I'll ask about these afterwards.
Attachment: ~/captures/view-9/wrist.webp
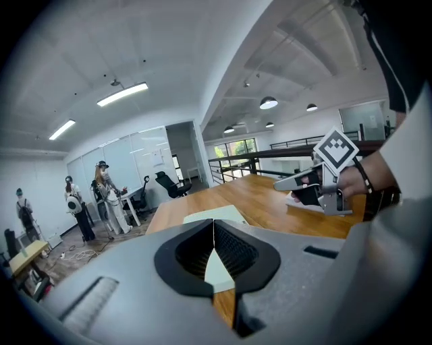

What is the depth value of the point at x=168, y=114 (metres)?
About 2.72 m.

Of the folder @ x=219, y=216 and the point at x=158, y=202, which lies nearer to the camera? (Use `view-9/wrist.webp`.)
The folder @ x=219, y=216.

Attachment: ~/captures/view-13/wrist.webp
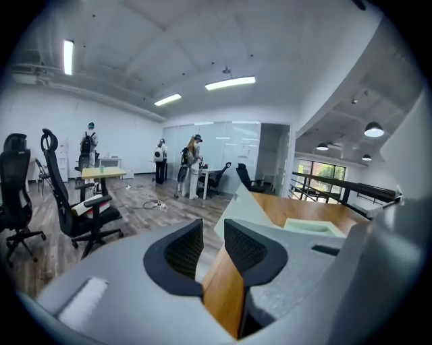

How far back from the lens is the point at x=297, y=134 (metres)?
About 2.44 m.

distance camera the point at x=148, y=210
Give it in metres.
About 1.64 m.

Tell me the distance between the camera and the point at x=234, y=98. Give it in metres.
About 2.99 m.

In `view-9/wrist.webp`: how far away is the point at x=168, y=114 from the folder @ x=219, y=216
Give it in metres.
About 3.30 m.

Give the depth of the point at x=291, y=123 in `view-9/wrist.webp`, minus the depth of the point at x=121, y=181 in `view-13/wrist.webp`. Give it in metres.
2.20 m.

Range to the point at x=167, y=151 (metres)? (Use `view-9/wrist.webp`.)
About 2.84 m.

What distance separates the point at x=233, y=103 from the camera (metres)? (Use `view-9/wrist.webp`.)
About 4.17 m.

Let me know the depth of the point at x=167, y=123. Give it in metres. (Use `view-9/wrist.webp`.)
About 2.73 m.

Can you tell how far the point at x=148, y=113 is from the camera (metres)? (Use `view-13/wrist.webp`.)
About 3.35 m.

